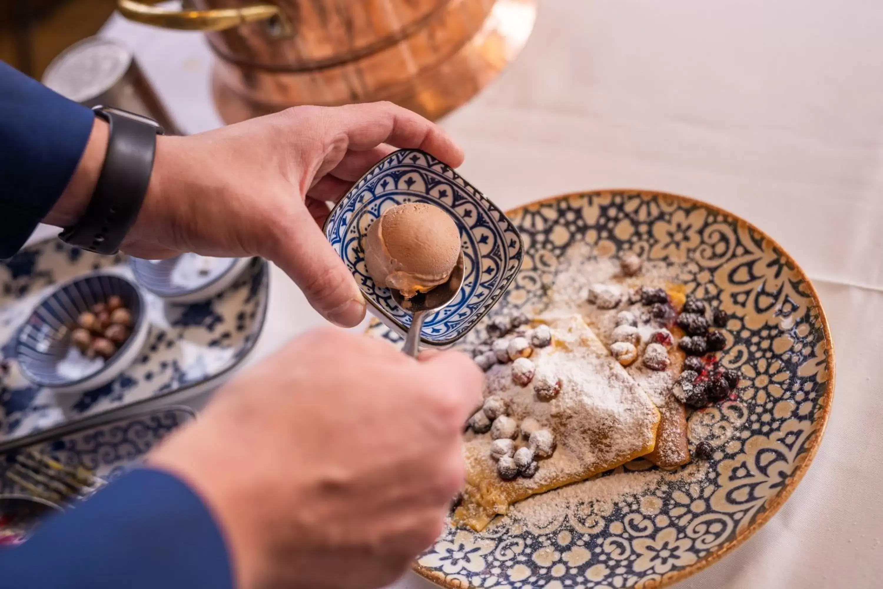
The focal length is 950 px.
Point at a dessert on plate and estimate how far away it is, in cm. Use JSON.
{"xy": [589, 382], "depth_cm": 46.6}
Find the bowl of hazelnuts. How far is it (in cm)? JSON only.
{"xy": [83, 334], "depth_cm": 58.1}
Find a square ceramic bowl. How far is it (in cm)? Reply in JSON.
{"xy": [470, 218], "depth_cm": 50.4}
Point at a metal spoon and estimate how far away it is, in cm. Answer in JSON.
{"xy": [427, 305], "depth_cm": 48.1}
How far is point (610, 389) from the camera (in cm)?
46.1
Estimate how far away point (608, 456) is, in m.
0.441
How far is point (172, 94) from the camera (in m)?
0.719
